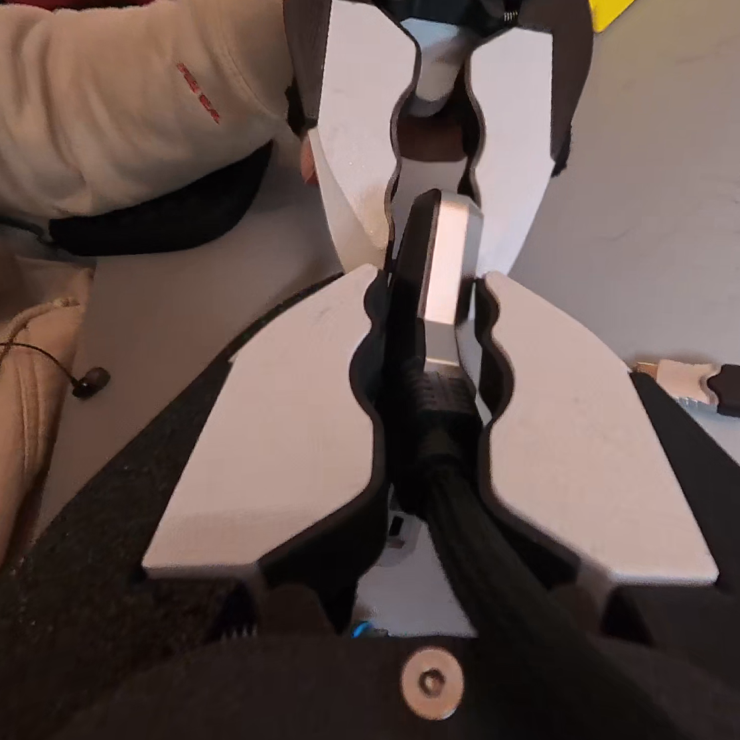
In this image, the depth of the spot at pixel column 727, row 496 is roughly 3 inches.
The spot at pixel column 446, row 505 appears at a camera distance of 3 inches.
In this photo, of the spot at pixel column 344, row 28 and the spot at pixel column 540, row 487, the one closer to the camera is the spot at pixel column 540, row 487.
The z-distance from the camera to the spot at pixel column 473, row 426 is 4 inches.
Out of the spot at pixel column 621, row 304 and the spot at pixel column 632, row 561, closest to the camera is the spot at pixel column 632, row 561.
